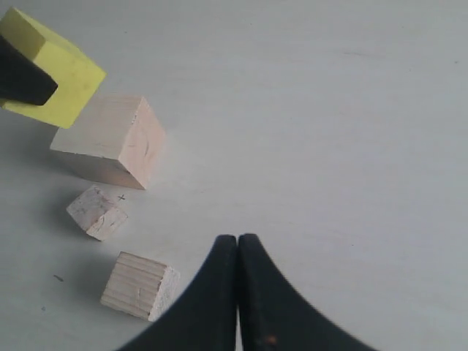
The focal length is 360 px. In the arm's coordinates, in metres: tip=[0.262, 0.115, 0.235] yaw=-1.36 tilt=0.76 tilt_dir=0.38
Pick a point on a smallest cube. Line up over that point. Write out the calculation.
Smallest cube: pixel (96, 213)
Going straight down, the gripper lands at: (267, 295)
Error right in the picture: about -0.174 m
Error up in the picture: about 0.076 m
Picture right, in the arm's axes = (cos(yaw), sin(yaw)) = (cos(-1.36), sin(-1.36)) = (0.209, -0.978)
Picture up, in the arm's axes = (-sin(yaw), cos(yaw)) = (0.978, 0.209)
Move = error right * picture right + error up * picture up = -0.174 * (0.209, -0.978) + 0.076 * (0.978, 0.209) = (0.038, 0.186) m
Target = tip + move = (0.262, 0.115) + (0.038, 0.186) = (0.300, 0.301) m
Length of the move = sqrt(0.038^2 + 0.186^2) = 0.190 m
Lined up before the move (within 0.02 m)? 0.190 >= 0.02, so no
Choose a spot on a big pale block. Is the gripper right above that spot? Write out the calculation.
Big pale block: pixel (112, 144)
Going straight down, the gripper lands at: (267, 295)
Error right in the picture: about -0.150 m
Error up in the picture: about 0.137 m
Picture right, in the arm's axes = (cos(yaw), sin(yaw)) = (cos(-1.36), sin(-1.36)) = (0.209, -0.978)
Picture up, in the arm's axes = (-sin(yaw), cos(yaw)) = (0.978, 0.209)
Move = error right * picture right + error up * picture up = -0.150 * (0.209, -0.978) + 0.137 * (0.978, 0.209) = (0.103, 0.175) m
Target = tip + move = (0.262, 0.115) + (0.103, 0.175) = (0.365, 0.290) m
Length of the move = sqrt(0.103^2 + 0.175^2) = 0.203 m
Lined up (within 0.02 m)? 0.203 >= 0.02, so no
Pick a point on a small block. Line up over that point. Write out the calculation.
Small block: pixel (142, 284)
Going straight down, the gripper lands at: (267, 295)
Error right in the picture: about -0.112 m
Error up in the picture: about 0.006 m
Picture right, in the arm's axes = (cos(yaw), sin(yaw)) = (cos(-1.36), sin(-1.36)) = (0.209, -0.978)
Picture up, in the arm's axes = (-sin(yaw), cos(yaw)) = (0.978, 0.209)
Move = error right * picture right + error up * picture up = -0.112 * (0.209, -0.978) + 0.006 * (0.978, 0.209) = (-0.018, 0.111) m
Target = tip + move = (0.262, 0.115) + (-0.018, 0.111) = (0.244, 0.226) m
Length of the move = sqrt((-0.018)^2 + 0.111^2) = 0.112 m
Lined up before the move (within 0.02 m)? 0.112 >= 0.02, so no
